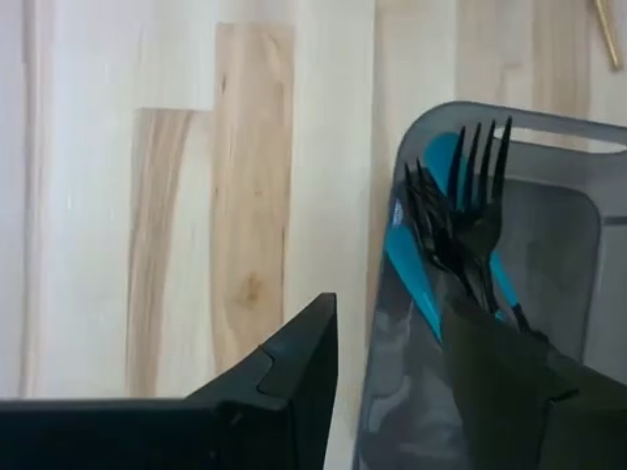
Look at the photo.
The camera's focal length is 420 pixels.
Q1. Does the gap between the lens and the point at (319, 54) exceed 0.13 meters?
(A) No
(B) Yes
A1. B

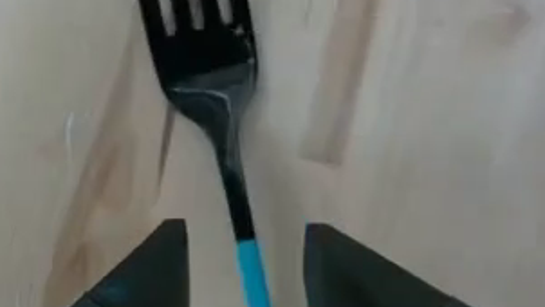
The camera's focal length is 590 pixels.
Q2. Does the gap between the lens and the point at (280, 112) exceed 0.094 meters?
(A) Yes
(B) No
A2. A

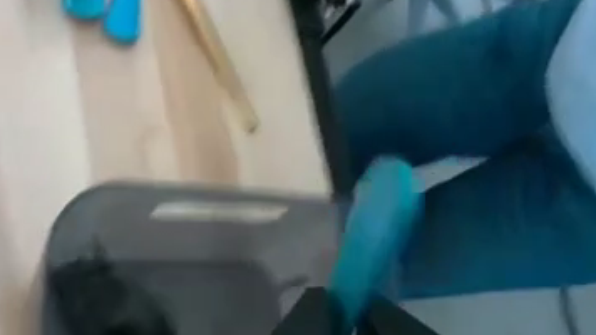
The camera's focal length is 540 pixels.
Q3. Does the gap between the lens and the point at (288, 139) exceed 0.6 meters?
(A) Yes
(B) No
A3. B

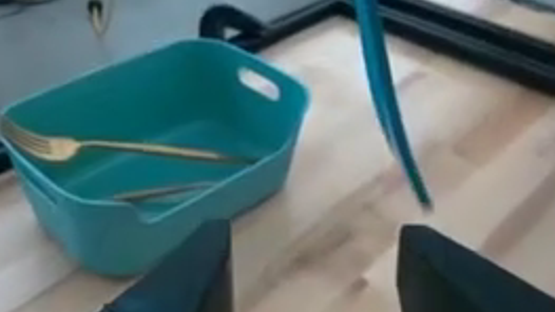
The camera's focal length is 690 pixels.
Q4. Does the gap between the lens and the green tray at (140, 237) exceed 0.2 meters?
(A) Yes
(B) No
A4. A

